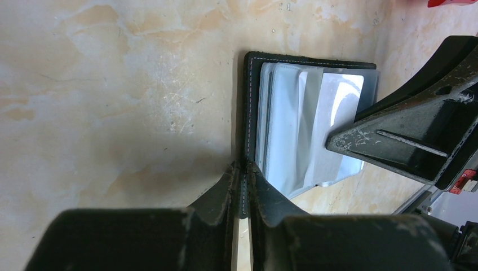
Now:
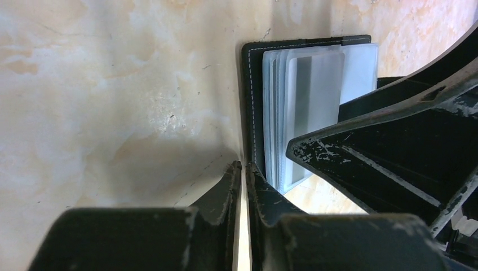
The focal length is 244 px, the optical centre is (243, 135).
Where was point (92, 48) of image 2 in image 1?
[87, 91]
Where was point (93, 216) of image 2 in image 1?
on the gripper
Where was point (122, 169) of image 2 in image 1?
[115, 201]
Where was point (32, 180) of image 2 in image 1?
[27, 218]
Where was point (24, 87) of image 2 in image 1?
[21, 132]
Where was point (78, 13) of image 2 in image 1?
[73, 59]
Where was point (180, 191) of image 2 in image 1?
hidden
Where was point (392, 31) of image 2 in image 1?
[395, 51]
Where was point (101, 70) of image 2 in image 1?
[96, 111]
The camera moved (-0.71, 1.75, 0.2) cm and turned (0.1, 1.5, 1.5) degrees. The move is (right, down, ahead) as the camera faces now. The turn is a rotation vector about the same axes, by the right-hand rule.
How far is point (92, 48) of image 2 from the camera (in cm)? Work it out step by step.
In image 1: (87, 91)
Lens distortion: small
Without the rotation = (87, 91) rotated by (-0.1, -1.5, -1.5) degrees = (77, 95)
Disparity in y = 95 - 48 = 47 px
Pixels from centre = 95 - 135 = -40 px
Depth = (focal length * move down - pixels from centre * move ahead) / disparity = (244 * 1.75 - (-40) * 0.2) / 47 = (427 - (-8)) / 47 = 435 / 47 = 9.3 cm
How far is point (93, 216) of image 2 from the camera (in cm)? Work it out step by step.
In image 1: it moves with the camera, so can't triangulate
Depth ≈ 3.3 cm
